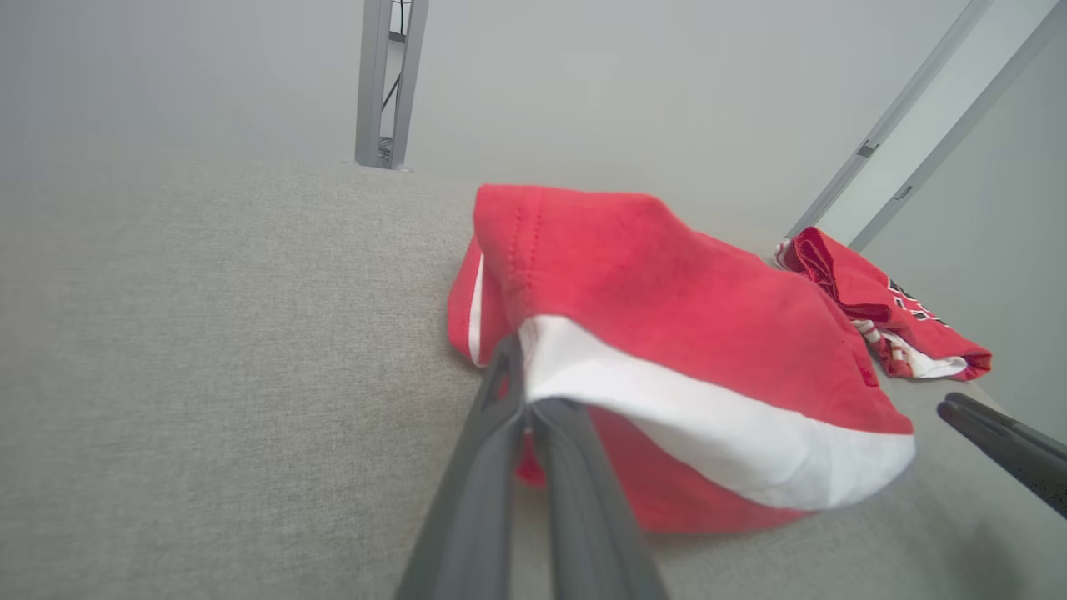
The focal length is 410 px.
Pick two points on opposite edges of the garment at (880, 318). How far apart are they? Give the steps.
Real size ≈ 21.8 cm
Opposite edges: (780, 244), (962, 379)
Size in pixels = √((962 - 780)² + (379 - 244)²) = 227 px
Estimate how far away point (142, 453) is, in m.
0.12
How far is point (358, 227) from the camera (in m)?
0.25
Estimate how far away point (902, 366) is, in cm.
32.7
